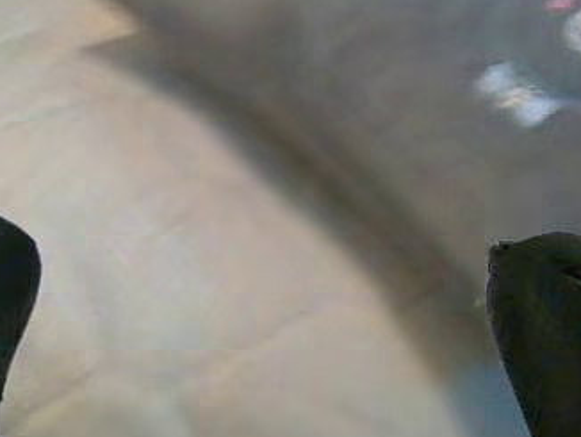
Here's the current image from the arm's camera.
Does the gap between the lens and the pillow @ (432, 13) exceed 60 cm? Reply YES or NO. NO
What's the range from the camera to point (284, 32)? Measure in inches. approximately 13.1 in
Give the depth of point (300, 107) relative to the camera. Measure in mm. approximately 340 mm
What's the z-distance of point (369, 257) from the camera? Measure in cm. approximately 37.1 cm
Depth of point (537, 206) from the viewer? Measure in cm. approximately 25.2 cm
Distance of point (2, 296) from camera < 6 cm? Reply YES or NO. NO
